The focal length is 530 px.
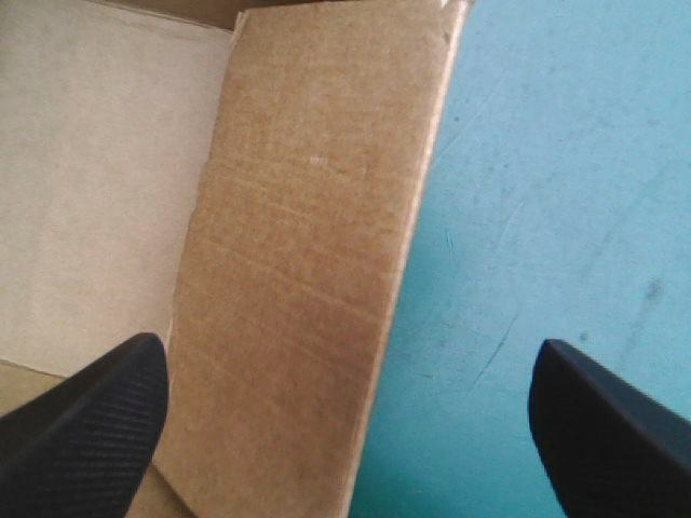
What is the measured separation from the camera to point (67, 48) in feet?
0.822

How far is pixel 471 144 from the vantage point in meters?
0.245

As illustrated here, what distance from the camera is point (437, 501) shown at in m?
0.255

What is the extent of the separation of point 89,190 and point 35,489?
0.669ft

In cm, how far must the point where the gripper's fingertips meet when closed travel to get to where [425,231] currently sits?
13.5

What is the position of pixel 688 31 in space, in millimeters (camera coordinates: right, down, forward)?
(153, -90, 239)

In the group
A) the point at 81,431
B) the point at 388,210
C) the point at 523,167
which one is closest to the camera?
the point at 81,431

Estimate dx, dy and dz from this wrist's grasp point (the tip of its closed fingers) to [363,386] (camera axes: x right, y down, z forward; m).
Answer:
(0.004, 0.008, 0.019)

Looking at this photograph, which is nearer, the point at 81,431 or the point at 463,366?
the point at 81,431

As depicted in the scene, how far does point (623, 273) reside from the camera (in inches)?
9.61

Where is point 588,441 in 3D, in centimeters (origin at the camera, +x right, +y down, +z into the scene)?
(4.4, 3.8, 9.7)

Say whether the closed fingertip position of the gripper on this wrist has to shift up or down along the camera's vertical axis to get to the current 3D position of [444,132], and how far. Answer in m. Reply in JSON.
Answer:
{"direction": "up", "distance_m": 0.079}

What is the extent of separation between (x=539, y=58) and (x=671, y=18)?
60 mm

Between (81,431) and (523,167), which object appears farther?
(523,167)

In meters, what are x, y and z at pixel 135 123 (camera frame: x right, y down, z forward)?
(-0.098, -0.052, 0.251)

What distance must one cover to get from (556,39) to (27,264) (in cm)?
26.7

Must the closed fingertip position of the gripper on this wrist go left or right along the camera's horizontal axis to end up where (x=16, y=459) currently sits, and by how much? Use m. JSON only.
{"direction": "left", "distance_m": 0.045}

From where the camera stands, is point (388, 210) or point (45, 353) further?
point (45, 353)

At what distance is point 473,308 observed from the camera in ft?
0.815

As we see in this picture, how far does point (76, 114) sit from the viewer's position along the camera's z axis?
252 mm

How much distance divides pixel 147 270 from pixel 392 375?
126mm

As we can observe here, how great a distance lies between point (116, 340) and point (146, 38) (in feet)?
0.469

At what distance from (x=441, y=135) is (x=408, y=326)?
90mm

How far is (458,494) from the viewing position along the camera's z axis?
25.4 centimetres

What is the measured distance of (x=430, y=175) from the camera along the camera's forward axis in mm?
246

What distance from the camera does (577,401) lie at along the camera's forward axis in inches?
3.99

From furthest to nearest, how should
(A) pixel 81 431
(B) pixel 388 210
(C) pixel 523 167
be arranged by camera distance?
(C) pixel 523 167
(B) pixel 388 210
(A) pixel 81 431
